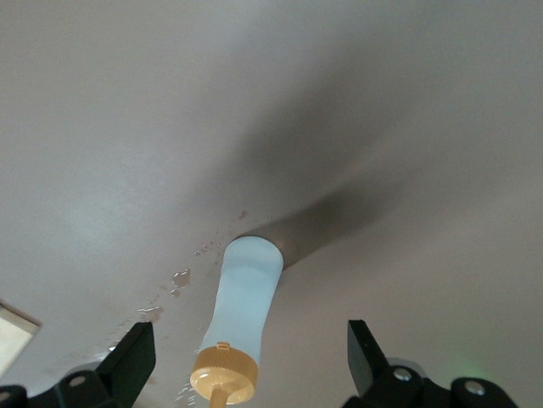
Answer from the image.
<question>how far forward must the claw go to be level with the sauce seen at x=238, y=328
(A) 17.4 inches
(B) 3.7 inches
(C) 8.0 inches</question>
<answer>B</answer>
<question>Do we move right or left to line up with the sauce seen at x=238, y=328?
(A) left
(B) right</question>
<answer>A</answer>
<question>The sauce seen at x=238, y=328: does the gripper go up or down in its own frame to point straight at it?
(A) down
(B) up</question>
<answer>A</answer>
